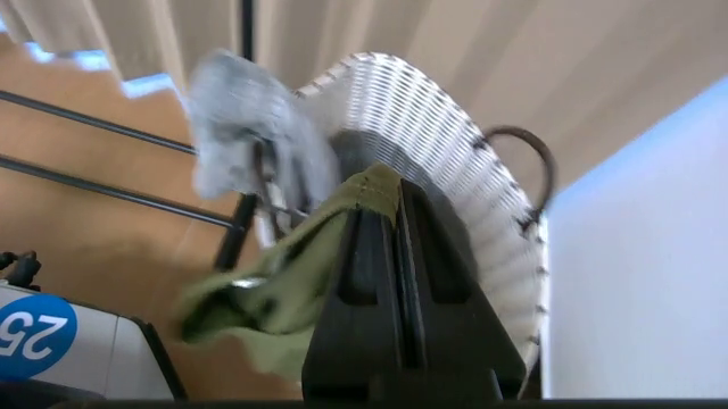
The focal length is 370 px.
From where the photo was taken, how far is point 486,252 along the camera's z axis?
497 millimetres

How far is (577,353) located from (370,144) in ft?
1.789

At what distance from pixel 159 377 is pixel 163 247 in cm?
31.6

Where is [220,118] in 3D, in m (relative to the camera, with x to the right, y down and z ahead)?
(-0.124, -0.076, 0.321)

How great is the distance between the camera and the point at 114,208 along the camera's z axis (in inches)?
29.30

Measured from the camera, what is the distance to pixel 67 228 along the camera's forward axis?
0.706 m

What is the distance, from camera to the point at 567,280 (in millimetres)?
756

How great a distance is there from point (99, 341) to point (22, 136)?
0.570m

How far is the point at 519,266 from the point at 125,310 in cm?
67.2

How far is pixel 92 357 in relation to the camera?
18.10 inches

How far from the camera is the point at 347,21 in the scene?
27.90 inches

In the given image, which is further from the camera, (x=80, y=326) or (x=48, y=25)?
(x=48, y=25)

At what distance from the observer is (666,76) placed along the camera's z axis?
0.595 meters

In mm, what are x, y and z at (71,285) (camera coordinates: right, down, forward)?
(-532, 146, 667)

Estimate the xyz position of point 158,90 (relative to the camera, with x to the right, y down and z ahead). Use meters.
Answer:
(-0.496, -0.280, 0.892)

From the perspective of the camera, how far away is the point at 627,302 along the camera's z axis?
61.6 centimetres

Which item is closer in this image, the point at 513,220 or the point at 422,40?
the point at 513,220

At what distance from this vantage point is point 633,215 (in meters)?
0.647

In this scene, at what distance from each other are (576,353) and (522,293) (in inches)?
14.77

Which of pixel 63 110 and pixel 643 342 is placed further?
pixel 63 110

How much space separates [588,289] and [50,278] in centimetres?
99.6
